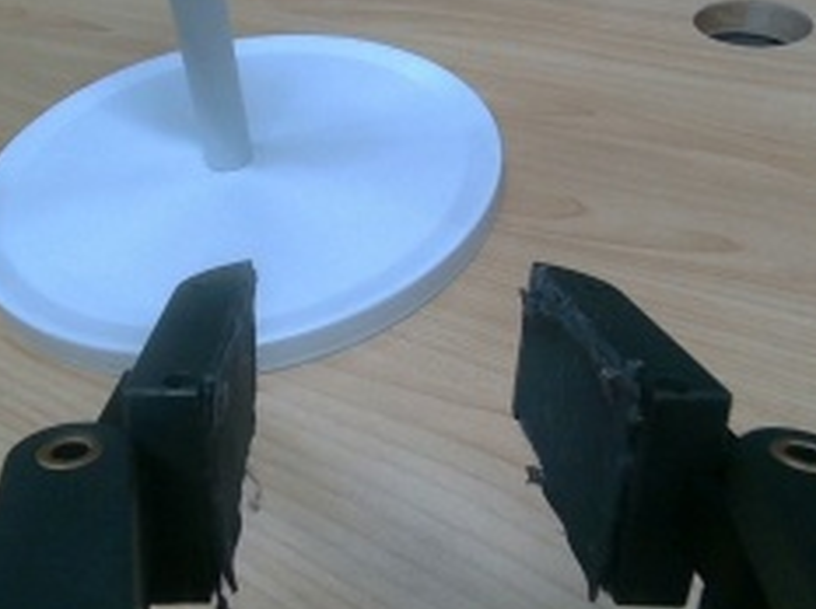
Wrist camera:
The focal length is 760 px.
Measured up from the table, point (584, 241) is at 0.000 m.
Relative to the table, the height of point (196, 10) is 0.076 m.
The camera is 0.178 m above the table.
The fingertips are 0.095 m off the table.
